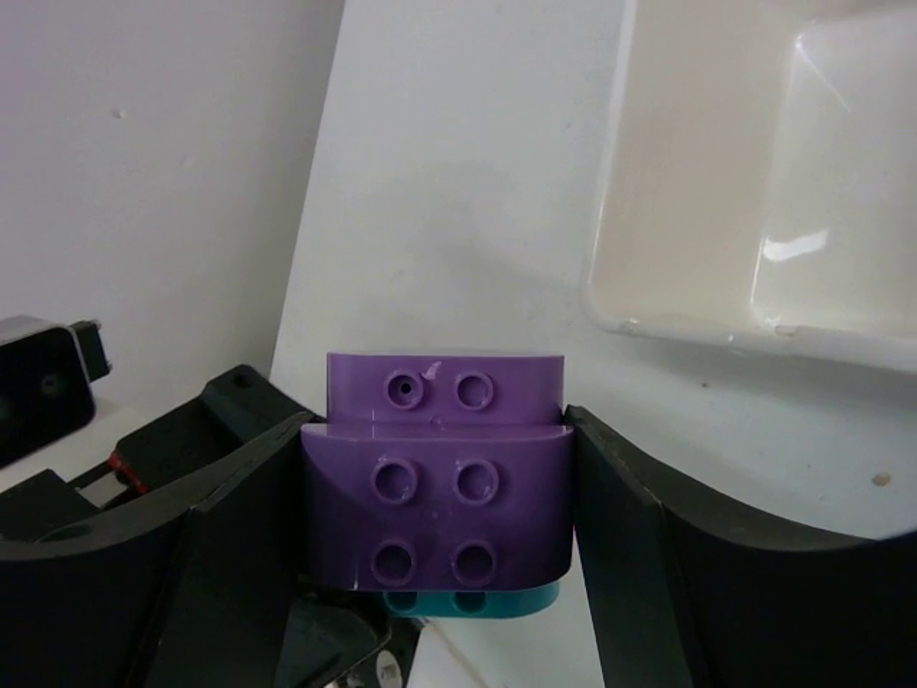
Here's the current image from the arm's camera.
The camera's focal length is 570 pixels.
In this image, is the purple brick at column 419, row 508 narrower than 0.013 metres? nope
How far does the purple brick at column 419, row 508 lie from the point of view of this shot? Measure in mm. That's 113 millimetres.
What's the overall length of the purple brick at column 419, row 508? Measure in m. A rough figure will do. It's about 0.06 metres long.
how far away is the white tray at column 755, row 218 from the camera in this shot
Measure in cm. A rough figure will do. Close to 23 centimetres.
